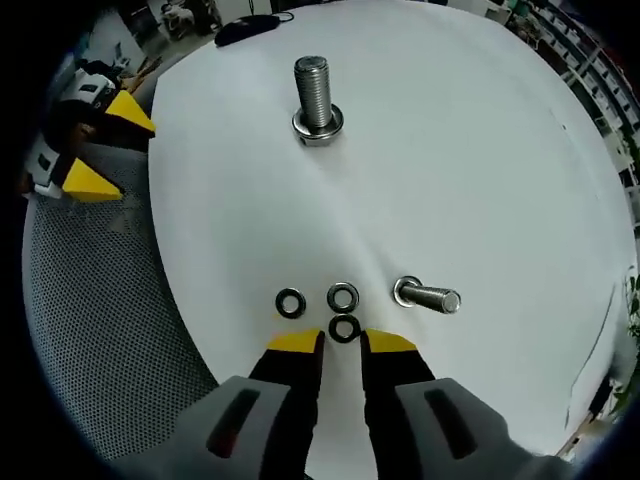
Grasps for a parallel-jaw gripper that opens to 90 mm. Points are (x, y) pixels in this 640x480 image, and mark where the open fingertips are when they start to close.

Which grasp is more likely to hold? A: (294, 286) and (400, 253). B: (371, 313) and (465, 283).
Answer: B

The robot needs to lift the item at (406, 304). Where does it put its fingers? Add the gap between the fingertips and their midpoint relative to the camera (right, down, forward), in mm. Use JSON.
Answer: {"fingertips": [[384, 321], [455, 275]], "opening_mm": 44, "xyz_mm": [44, 29, 94]}

